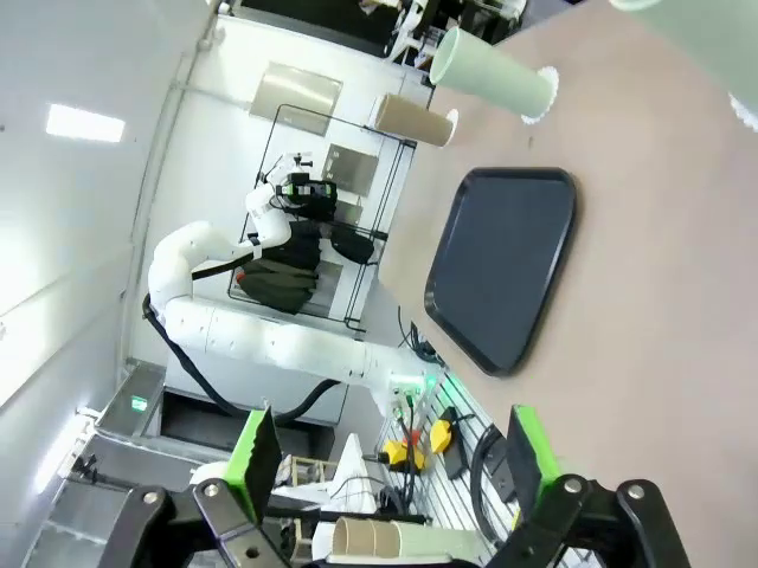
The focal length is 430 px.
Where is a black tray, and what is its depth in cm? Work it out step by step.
Pixel: (509, 225)
Opposite edges: (465, 352), (528, 168)
Apparent span = √((528 - 465)² + (352 - 168)²) = 194 px
Physical span ≈ 26.4 cm
Depth = focal length · physical span / apparent span = 430 · 26.4 / 194 = 58.5 cm
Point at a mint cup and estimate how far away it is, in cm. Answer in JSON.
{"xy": [467, 65], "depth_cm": 47.9}
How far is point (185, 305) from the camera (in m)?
0.894
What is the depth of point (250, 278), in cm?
400.3
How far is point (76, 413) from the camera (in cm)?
294.4
